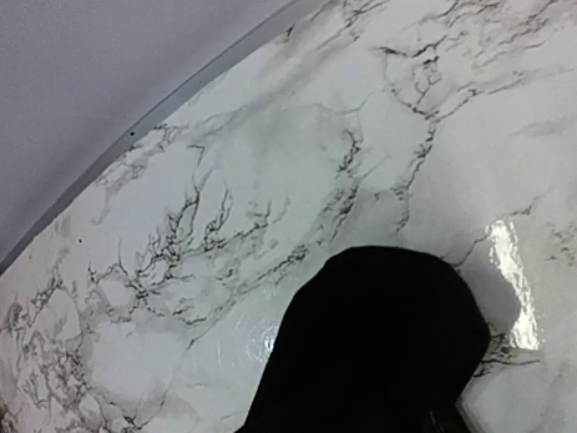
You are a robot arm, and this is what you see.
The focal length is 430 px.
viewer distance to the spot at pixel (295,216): 19.7 centimeters
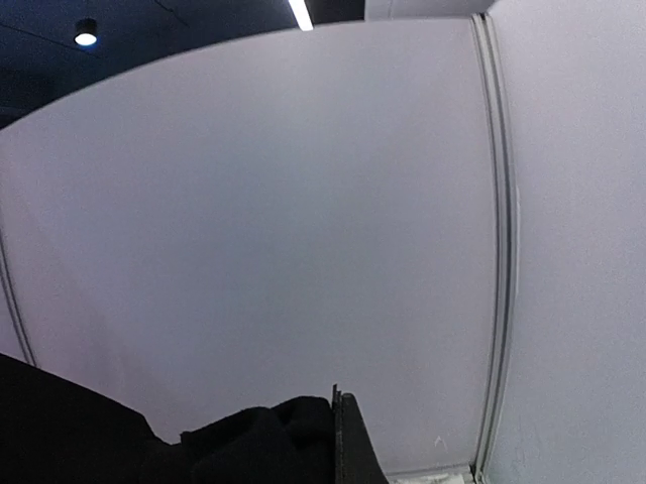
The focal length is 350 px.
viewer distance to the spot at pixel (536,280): 45.7 centimeters
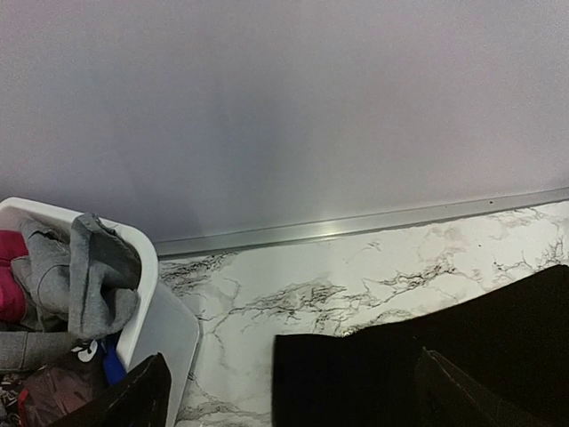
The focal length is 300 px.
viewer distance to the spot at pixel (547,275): 30.2 centimeters
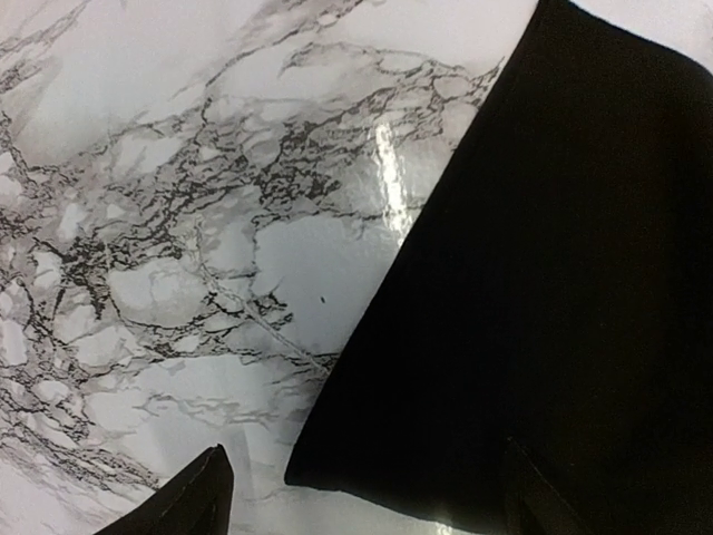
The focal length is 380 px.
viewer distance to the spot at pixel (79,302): 11.4 centimeters
